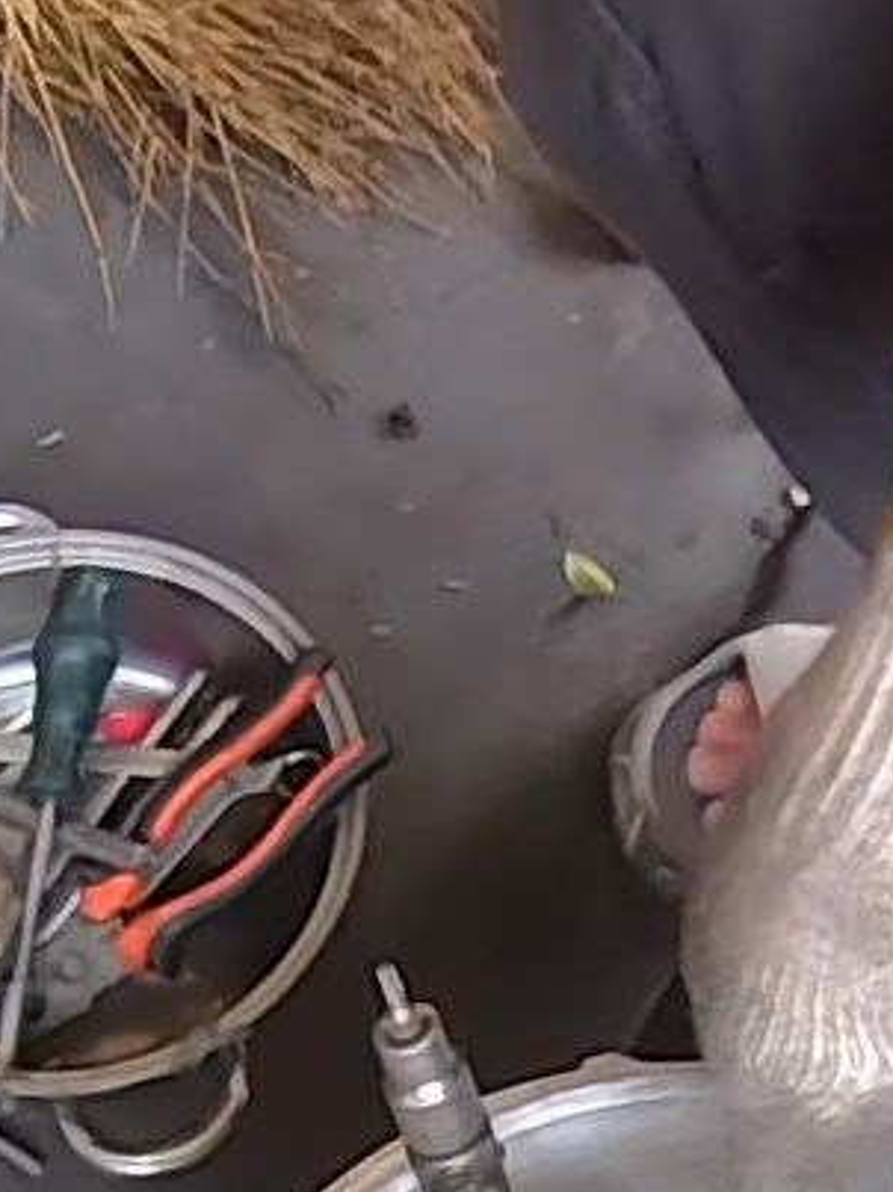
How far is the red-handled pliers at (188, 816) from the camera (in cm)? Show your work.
Opposite edges: (76, 918), (333, 677)
Physical span parallel to the image plane ≈ 12.8 cm
Apparent span = √((333 - 76)² + (918 - 677)²) = 352 px
Focal length ≈ 1660 px
Distance = focal length · physical span / apparent span = 1660 · 12.8 / 352 = 60.4 cm
